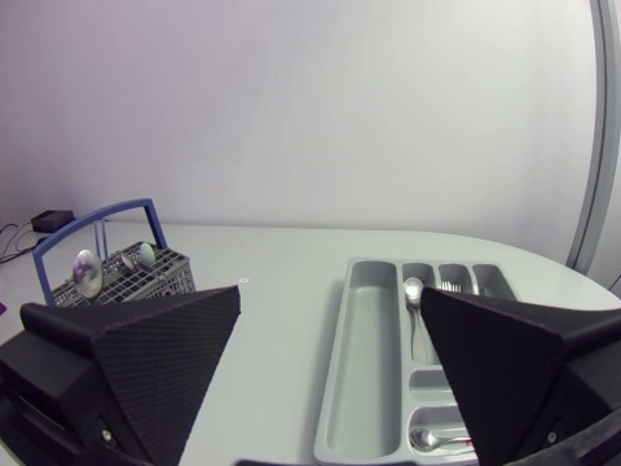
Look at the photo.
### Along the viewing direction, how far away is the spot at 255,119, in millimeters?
710mm

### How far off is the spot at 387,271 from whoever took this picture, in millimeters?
504mm

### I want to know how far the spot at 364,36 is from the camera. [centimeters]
58.3cm

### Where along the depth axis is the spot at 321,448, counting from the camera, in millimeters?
226mm

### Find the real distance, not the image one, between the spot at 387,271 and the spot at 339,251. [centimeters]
18.2cm

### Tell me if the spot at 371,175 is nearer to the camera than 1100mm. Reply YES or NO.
YES

